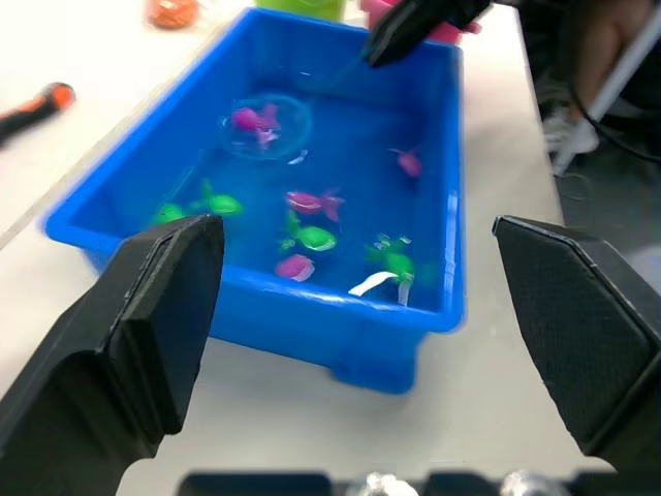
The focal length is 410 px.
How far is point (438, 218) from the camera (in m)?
0.232
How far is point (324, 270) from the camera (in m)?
0.262
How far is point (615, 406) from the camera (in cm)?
6.1
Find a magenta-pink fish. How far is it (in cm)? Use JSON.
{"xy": [409, 162], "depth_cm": 33.1}
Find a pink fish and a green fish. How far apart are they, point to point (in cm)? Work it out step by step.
Pink fish: pixel (306, 204), depth: about 28.7 cm
Green fish: pixel (315, 238), depth: about 27.0 cm
Gap in the image plane: about 2.5 cm
Depth gap = 28.7 - 27.0 = 1.7 cm
Straight-line distance = sqrt(gap in the image plane^2 + depth gap^2) = sqrt(2.5^2 + 1.7^2) = 3.0 cm
